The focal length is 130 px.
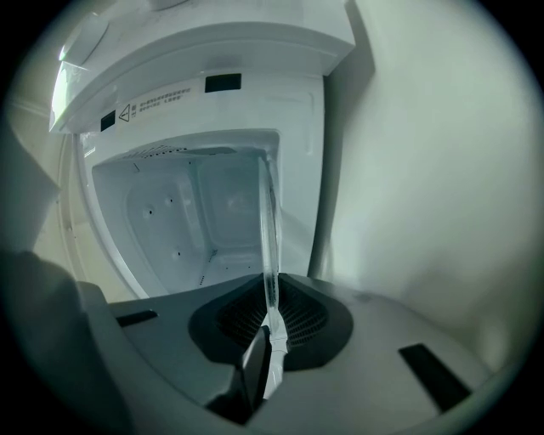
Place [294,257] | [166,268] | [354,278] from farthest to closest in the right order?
[166,268]
[294,257]
[354,278]

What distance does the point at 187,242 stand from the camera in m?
0.28

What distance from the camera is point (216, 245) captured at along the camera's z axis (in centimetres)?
38.0

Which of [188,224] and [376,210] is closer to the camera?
[376,210]

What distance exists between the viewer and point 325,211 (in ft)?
0.38

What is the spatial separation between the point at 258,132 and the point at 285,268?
4.37 inches

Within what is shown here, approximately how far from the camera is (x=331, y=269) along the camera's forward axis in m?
0.11

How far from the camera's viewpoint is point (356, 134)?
0.227ft

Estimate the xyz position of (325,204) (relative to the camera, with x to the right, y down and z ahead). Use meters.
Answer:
(0.049, -0.009, 0.115)

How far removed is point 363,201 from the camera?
0.07 meters

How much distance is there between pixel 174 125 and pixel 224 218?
0.32 metres

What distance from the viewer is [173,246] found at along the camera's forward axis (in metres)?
0.22

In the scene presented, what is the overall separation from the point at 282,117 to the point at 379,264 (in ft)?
0.35

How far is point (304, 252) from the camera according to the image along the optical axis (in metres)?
0.11

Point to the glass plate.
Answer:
(266,211)

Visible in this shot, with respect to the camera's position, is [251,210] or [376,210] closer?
[376,210]

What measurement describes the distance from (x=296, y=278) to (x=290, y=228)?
39 millimetres

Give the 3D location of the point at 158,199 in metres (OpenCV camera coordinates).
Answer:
(-0.205, -0.026, 0.184)
